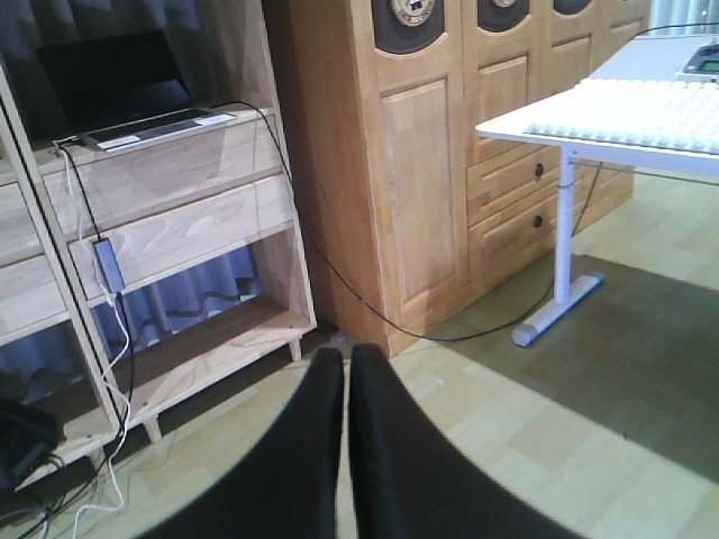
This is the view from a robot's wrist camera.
The spot at <83, 250> sits 1.18 meters from the camera.
The spot at <469, 189> sits 1.73 meters from the camera.
The spot at <52, 30> sits 1.36 meters from the camera.
The spot at <61, 456> sits 1.30 meters from the camera.
